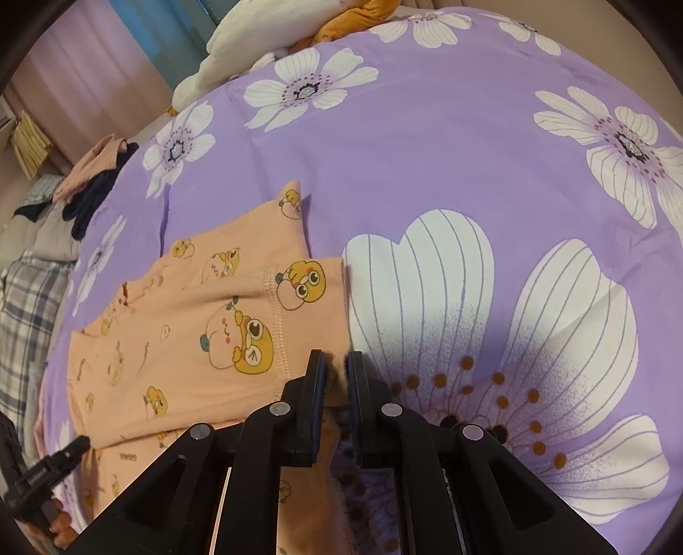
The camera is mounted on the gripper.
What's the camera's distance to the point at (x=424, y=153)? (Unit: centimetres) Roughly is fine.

Roughly 17 centimetres.

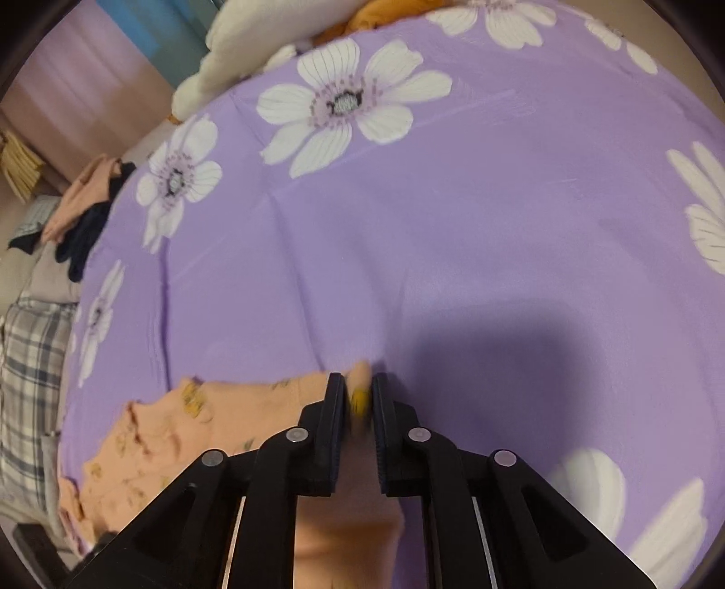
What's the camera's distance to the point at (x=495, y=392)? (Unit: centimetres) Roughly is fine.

Roughly 10 centimetres.

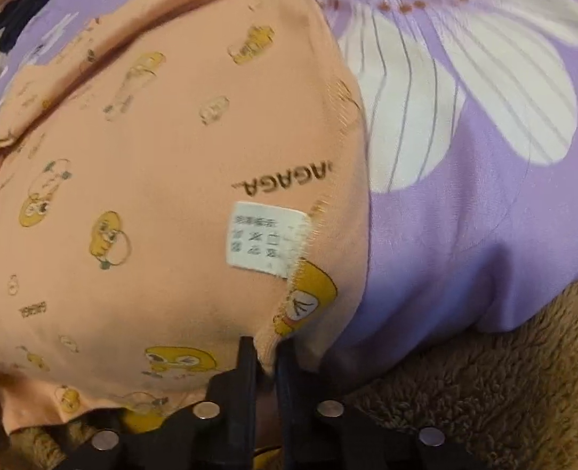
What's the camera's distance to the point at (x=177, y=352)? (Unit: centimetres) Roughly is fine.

Roughly 11 centimetres.

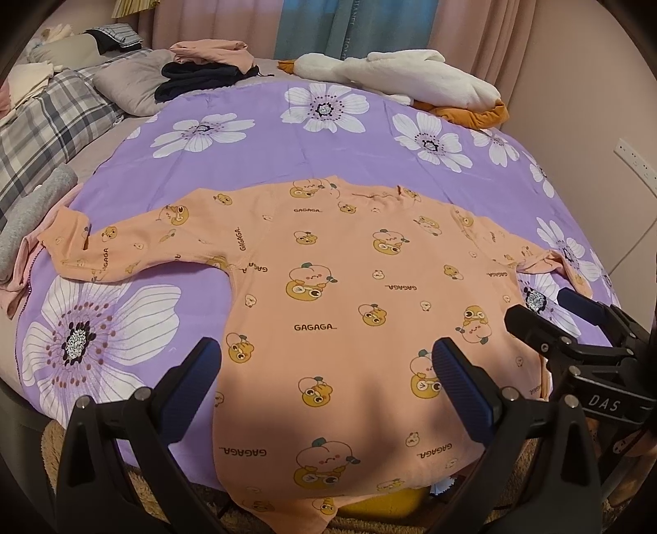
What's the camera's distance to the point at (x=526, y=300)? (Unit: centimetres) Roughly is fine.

Roughly 28 centimetres.

